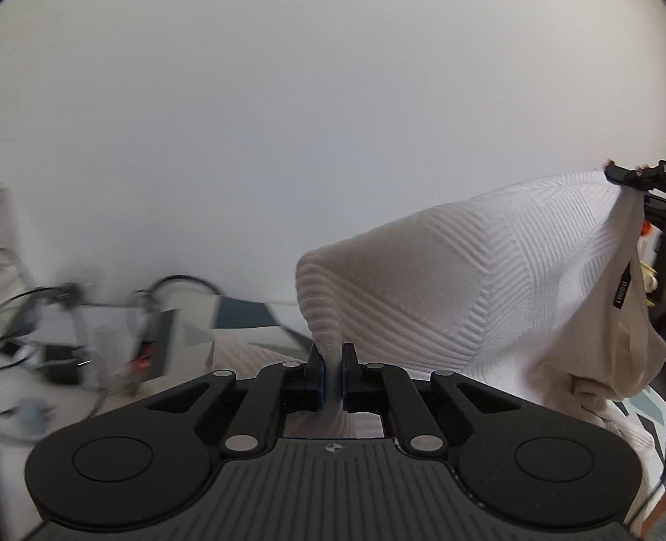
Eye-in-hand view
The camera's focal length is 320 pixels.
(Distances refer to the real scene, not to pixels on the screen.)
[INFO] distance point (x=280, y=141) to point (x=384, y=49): 22.0 cm.
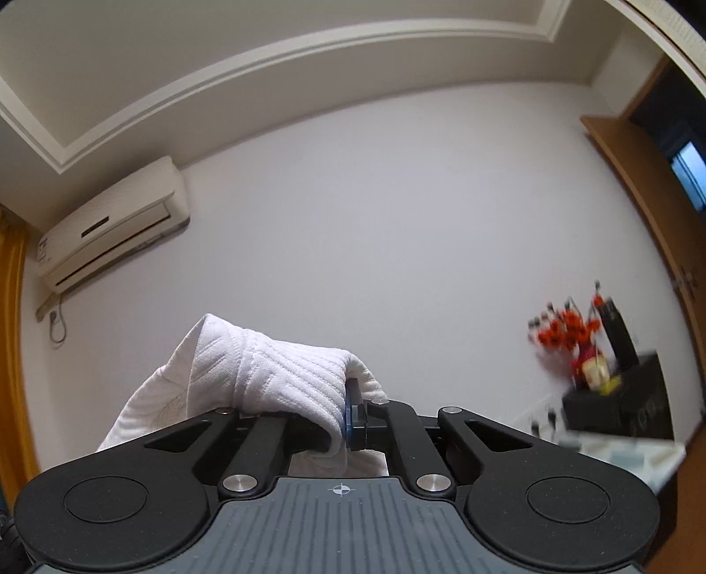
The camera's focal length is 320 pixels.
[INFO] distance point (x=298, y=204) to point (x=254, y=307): 45.3 cm.
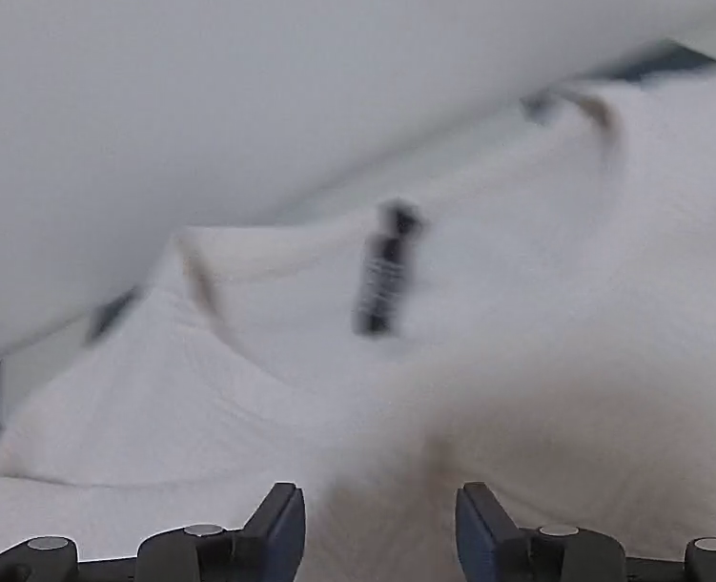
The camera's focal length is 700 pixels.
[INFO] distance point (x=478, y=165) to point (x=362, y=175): 5.6 cm.
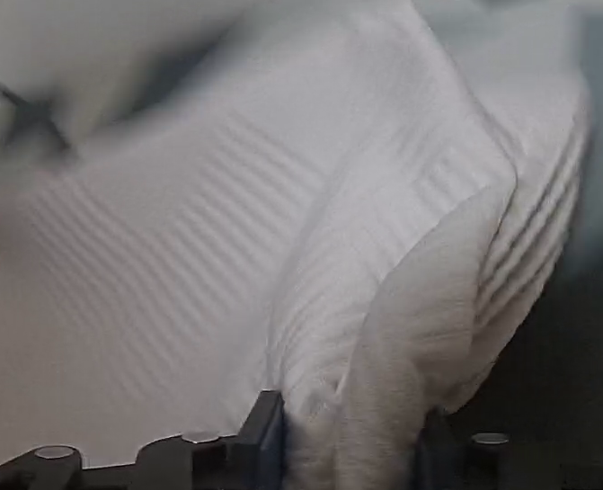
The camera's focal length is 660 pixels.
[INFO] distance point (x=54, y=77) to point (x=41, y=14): 5.7 cm.
